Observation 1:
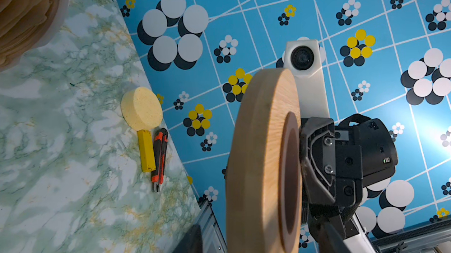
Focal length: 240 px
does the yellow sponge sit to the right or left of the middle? Left.
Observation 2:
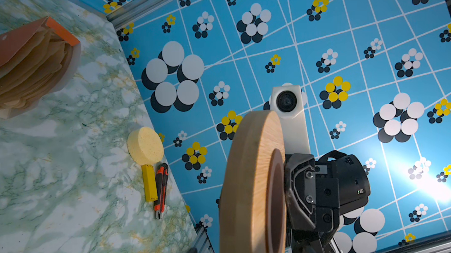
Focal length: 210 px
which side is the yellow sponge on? Left.
